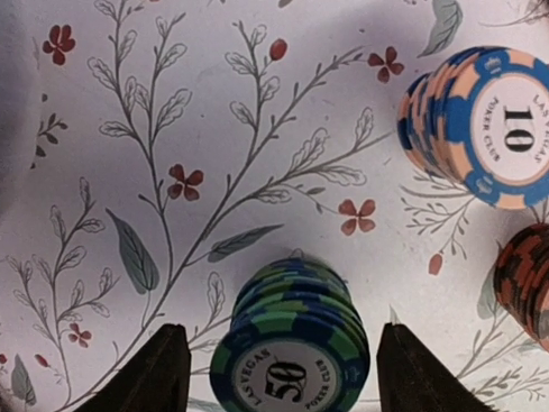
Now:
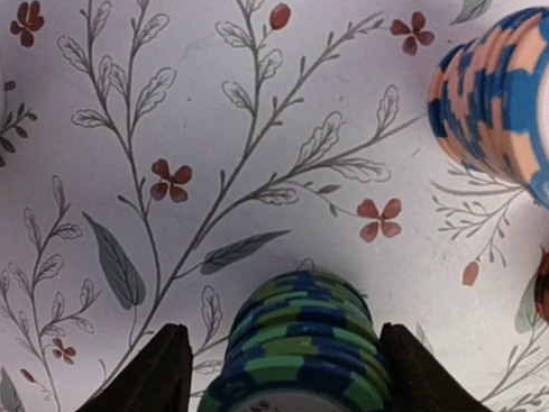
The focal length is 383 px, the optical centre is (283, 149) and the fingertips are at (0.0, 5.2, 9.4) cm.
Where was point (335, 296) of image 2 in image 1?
[320, 276]
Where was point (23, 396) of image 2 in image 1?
[34, 381]
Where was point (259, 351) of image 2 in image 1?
[261, 311]
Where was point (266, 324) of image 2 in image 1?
[265, 294]
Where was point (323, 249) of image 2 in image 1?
[311, 241]
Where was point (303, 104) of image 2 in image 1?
[296, 122]
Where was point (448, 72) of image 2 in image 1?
[413, 96]
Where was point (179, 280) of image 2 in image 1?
[189, 267]
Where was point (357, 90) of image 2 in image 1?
[340, 111]
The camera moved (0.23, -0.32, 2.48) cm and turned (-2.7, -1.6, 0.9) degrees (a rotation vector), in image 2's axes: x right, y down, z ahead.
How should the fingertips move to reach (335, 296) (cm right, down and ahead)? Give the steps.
Match in image 1: (320, 276)
Lens distortion: small
Corrected for the turn = (320, 276) rotated by (2.7, 1.6, -0.9) degrees = (332, 256)
Shift in y = 256 - 296 = -40 px
Pixels from centre = 256 - 149 = 107 px
Depth = (focal length * move down - pixels from centre * move ahead) / shift = (383 * (-0.32) - 107 * 2.48) / (-40) = (-122.56 - 265.36) / (-40) = -387.92 / (-40) = 9.7 cm
Right of the camera ~ 1.4 cm
Down from the camera ~ 4.0 cm
Offset = (right, down, depth) - fingertips = (1.4, 4.0, 9.7) - (0.0, 5.2, 9.4) = (1.4, -1.2, 0.3) cm
If I closed now, would that point be between the fingertips? maybe
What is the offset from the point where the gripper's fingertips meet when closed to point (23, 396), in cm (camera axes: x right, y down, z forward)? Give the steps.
Match in image 1: (34, 381)
Lens distortion: too large to triangulate
Depth ~ 12.3 cm
Right of the camera ~ -12.0 cm
Down from the camera ~ 11.4 cm
Offset = (right, down, depth) - fingertips = (-12.0, 11.4, 12.3) - (0.0, 5.2, 9.4) = (-12.0, 6.2, 2.9) cm
If I closed now, would that point be between the fingertips? no
